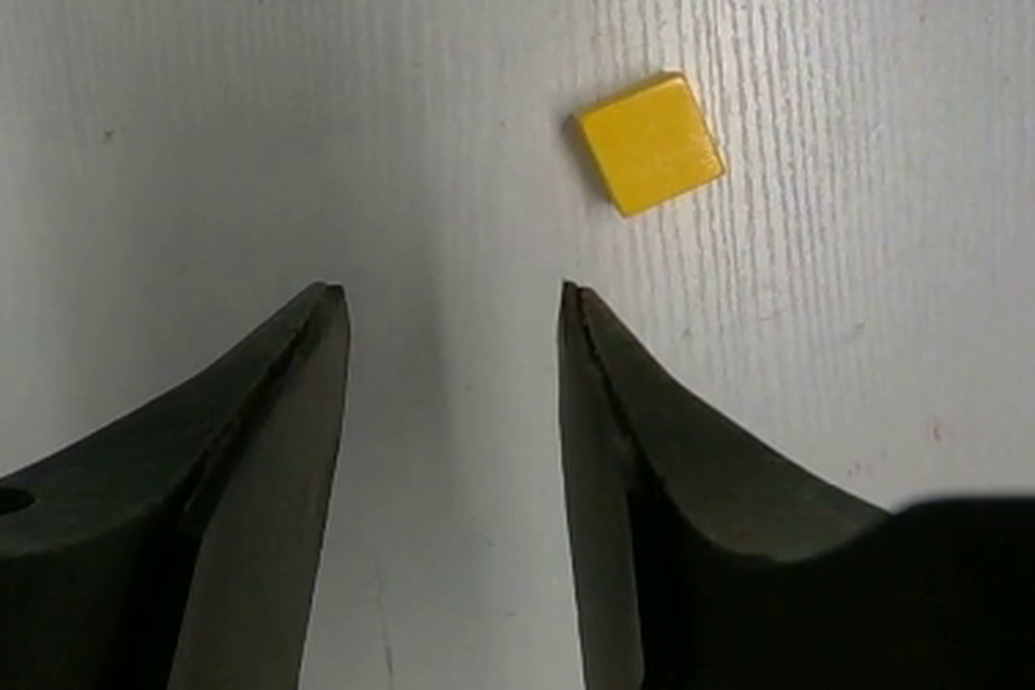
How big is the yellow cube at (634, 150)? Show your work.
True span ≈ 2.7 cm
Edge pixels: (594, 169), (707, 118)
Apparent span = √((707 - 594)² + (169 - 118)²) = 124 px
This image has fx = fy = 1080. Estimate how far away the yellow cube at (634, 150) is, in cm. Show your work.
Depth = focal length × true span / apparent span = 1080 × 2.7 / 124 = 23.5 cm
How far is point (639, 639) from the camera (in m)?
0.073
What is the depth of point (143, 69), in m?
0.257
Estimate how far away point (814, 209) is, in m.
0.258
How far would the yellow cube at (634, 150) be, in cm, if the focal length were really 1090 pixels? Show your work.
Depth = focal length × true span / apparent span = 1090 × 2.7 / 124 = 23.7 cm
